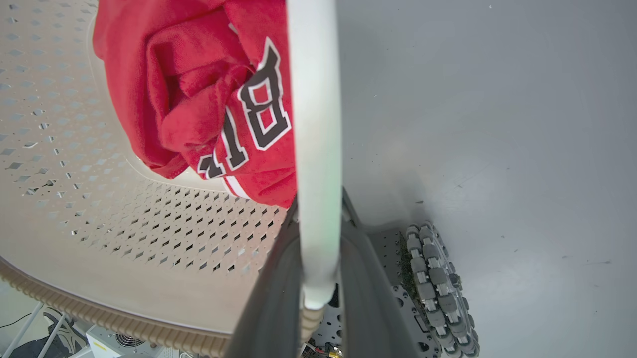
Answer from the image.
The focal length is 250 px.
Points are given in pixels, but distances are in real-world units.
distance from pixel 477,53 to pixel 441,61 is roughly 51 millimetres
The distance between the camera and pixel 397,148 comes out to 453 millimetres.
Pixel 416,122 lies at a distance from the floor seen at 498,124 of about 130 millimetres.
